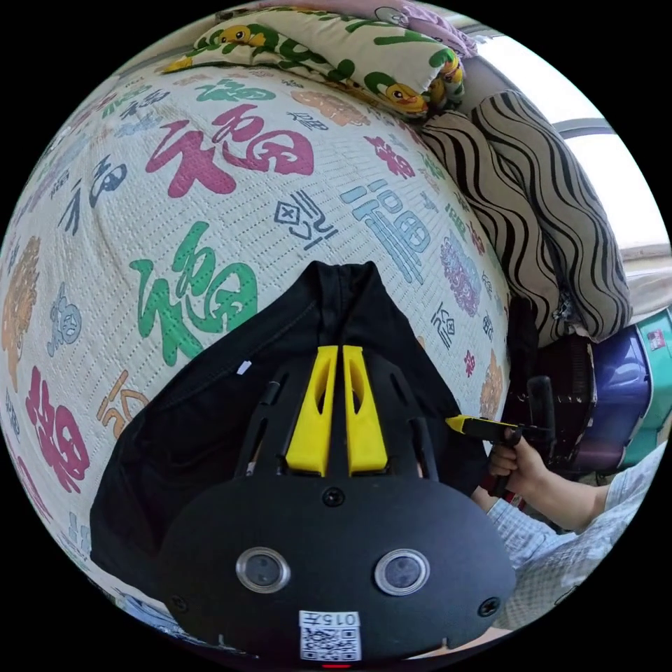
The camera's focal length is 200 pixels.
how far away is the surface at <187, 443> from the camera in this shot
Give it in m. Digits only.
0.124

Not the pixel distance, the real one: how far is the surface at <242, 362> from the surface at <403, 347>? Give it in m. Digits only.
0.184

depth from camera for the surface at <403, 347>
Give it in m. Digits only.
0.238

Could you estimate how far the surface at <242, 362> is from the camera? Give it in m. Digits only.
0.154

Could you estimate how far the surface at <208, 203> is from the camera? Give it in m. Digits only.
0.145

